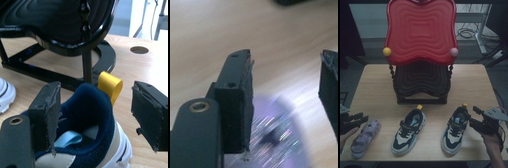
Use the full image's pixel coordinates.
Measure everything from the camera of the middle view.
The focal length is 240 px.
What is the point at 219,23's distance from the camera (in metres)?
0.270

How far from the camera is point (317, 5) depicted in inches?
12.06

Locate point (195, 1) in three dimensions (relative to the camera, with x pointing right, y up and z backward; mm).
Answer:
(-68, 97, -282)

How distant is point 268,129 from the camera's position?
0.164 metres

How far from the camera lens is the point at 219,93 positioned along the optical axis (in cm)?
8.1

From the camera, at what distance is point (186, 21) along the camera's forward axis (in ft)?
0.872

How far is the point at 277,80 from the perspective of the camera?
0.794ft

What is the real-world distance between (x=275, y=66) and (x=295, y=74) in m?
0.022

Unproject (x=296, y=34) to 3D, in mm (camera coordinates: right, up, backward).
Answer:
(51, 58, -276)

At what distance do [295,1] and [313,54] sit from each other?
79mm

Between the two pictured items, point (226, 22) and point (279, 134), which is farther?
point (226, 22)

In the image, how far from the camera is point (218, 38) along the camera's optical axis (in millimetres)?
259

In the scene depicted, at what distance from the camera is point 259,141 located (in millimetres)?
159

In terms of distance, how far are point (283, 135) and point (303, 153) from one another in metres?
0.018

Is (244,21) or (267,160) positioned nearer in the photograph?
(267,160)

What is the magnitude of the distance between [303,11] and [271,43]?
0.234 ft
